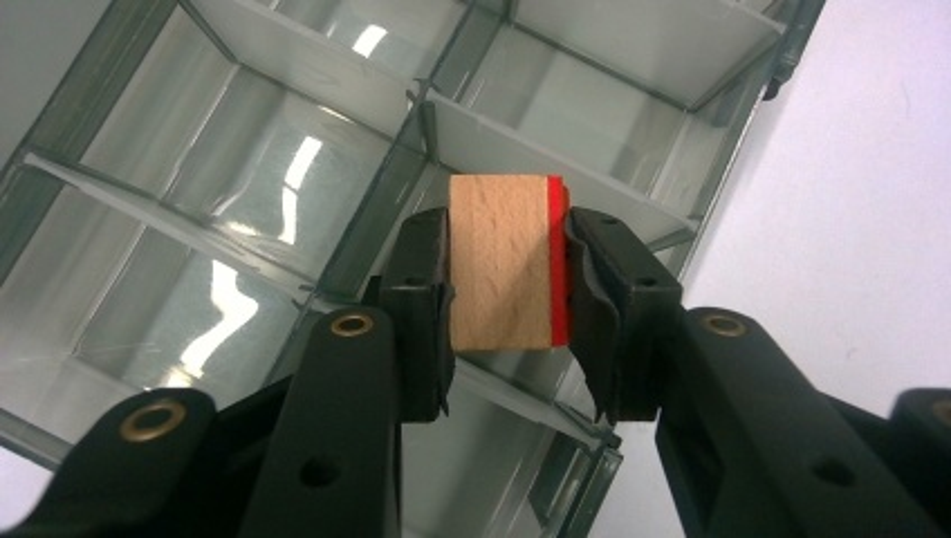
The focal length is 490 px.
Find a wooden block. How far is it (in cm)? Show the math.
Pixel: (505, 207)
Endpoints: (508, 175), (508, 348)
Size in pixels = 348 - 175 = 173 px
Physical size ≈ 3.2 cm
Distance = focal length × physical size / size in pixels = 490 × 3.2 / 173 = 9.1 cm
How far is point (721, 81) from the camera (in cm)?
12.8
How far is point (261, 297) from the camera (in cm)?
13.4
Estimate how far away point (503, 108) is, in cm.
14.3
